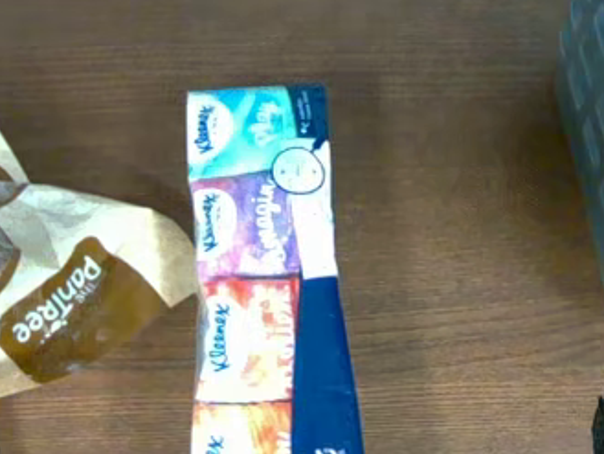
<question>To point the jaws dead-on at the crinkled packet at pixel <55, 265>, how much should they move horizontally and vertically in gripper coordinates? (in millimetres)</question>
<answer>123 millimetres to the left and 85 millimetres down</answer>
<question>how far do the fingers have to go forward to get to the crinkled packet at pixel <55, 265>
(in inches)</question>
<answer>7.0 inches</answer>
